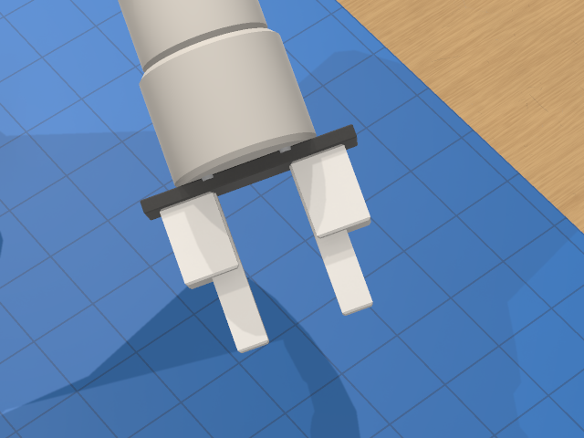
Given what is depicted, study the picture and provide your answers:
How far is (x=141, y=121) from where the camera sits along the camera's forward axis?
3.579 ft

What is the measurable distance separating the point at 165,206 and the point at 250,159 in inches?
1.58

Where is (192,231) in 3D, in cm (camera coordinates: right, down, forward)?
(-4.1, 0.5, 88.3)

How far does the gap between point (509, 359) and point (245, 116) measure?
0.732 ft

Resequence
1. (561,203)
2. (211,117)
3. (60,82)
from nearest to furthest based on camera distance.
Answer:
(211,117) → (60,82) → (561,203)

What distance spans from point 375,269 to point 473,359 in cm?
6.7

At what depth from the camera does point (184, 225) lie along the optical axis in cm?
88.3

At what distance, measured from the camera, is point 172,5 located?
877 mm

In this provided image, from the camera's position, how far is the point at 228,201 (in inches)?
41.93

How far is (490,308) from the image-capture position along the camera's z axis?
40.73 inches

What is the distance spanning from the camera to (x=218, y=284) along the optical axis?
88.4cm

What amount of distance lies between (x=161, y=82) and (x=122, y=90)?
22.7 cm

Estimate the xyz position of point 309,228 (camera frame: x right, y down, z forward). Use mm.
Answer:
(9, 5, 1057)

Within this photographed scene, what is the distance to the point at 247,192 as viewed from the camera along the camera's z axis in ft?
3.506

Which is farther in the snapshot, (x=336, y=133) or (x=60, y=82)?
(x=60, y=82)

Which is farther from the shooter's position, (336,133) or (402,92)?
(402,92)

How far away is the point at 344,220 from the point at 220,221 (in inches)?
2.01

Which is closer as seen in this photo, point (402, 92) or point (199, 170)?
point (199, 170)

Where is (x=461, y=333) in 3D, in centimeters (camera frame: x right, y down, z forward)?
(8.1, 5.5, 102.6)

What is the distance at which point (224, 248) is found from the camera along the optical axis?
88.1 centimetres

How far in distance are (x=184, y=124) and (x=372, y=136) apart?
23.5 centimetres

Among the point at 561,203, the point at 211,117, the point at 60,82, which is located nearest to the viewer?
the point at 211,117

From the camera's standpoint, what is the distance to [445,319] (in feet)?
3.380
